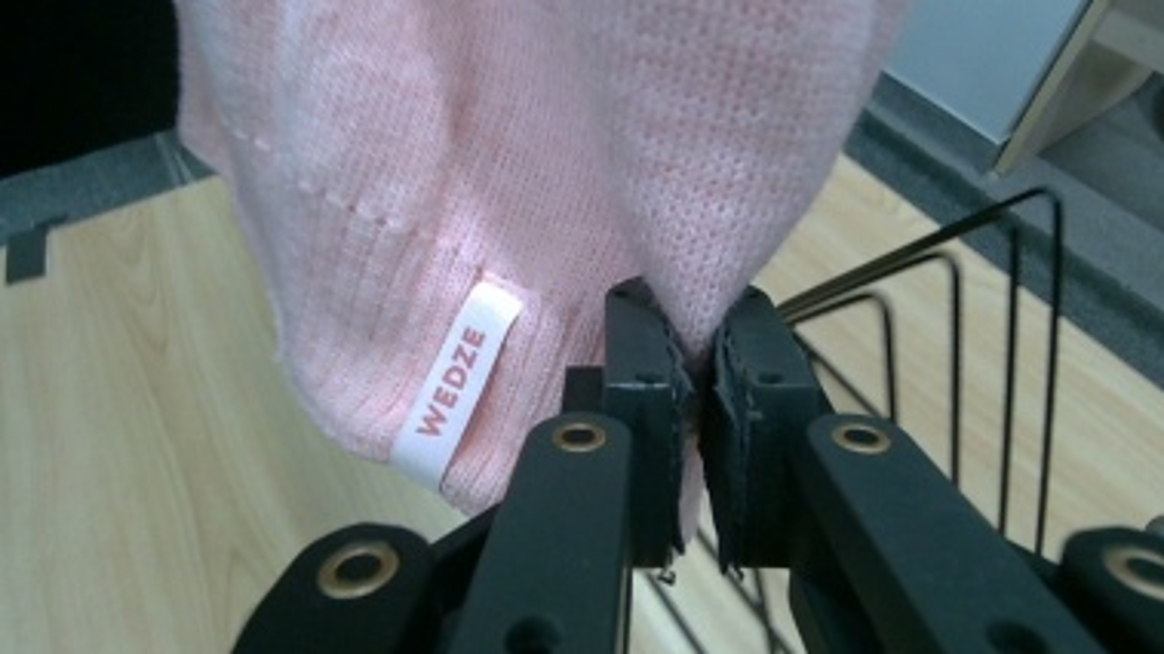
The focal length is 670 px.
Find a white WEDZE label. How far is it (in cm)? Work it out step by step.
Pixel: (453, 388)
Edges: (430, 371), (480, 394)
Size in pixels = √((480 - 430)² + (394 - 371)²) = 55 px
Physical size ≈ 1.2 cm
Distance from the camera = focal length · physical size / size in pixels = 670 · 1.2 / 55 = 14.6 cm
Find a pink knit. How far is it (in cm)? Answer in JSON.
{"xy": [532, 102], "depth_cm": 11.2}
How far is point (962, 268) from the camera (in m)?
0.45
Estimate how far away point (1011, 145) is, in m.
1.36
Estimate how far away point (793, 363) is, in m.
0.09
